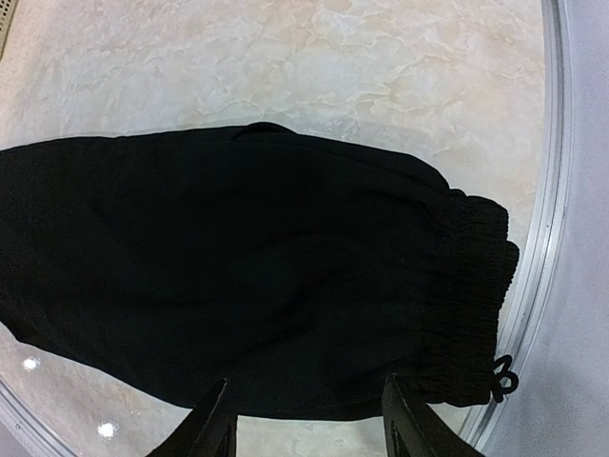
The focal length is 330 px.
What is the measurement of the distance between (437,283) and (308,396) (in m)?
0.108

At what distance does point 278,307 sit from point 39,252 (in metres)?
0.304

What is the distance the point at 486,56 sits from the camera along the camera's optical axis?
0.674ft

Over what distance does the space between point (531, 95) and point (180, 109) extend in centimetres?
29.3

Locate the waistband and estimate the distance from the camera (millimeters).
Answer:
[476,286], 176 millimeters

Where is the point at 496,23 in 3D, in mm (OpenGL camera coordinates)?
(160, 171, -203)

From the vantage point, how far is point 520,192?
19.9 cm

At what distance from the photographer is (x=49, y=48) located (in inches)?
12.60

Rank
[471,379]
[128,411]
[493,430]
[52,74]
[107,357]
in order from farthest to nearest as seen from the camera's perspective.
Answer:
1. [52,74]
2. [128,411]
3. [107,357]
4. [493,430]
5. [471,379]

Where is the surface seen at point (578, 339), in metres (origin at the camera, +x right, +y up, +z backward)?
(0.191, -0.079, -0.163)

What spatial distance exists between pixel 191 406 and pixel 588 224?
365 mm

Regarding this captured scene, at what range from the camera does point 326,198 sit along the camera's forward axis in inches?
7.93

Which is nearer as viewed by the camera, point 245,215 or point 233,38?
point 245,215

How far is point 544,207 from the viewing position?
20.3cm

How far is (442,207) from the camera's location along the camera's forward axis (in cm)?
18.0

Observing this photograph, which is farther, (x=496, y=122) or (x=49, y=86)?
(x=49, y=86)

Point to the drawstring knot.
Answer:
(502, 378)

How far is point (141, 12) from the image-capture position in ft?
0.916

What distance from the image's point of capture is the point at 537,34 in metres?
0.195
